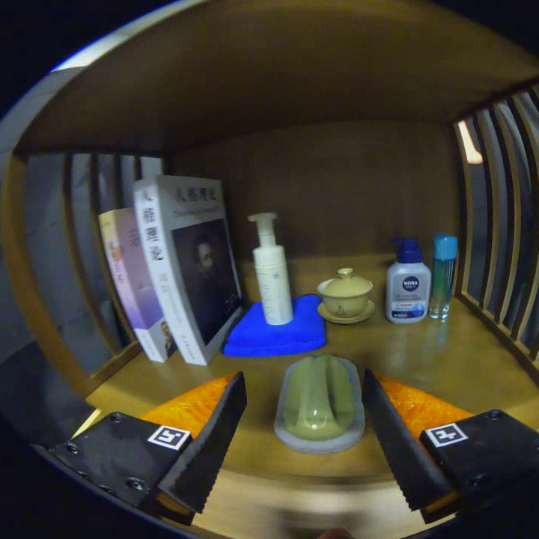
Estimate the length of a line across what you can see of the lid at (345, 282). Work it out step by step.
True span ≈ 6.4 cm
Endpoints: (329, 282), (371, 282)
Span in the image = 371 − 329 = 42 px
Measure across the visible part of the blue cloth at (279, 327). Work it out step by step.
True span ≈ 13.4 cm
Endpoints: (228, 336), (323, 320)
Span in the image = √((323 − 228)² + (336 − 320)²) = 96 px
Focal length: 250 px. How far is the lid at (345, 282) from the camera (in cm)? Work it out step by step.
Distance = focal length × true span ÷ span in the image = 250 × 6.4 ÷ 42 = 38.1 cm
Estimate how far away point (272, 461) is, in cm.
14.4
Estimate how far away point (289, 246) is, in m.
0.422
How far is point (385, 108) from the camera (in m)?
0.266
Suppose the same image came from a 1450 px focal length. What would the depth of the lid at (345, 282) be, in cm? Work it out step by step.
Distance = focal length × true span ÷ span in the image = 1450 × 6.4 ÷ 42 = 221.0 cm
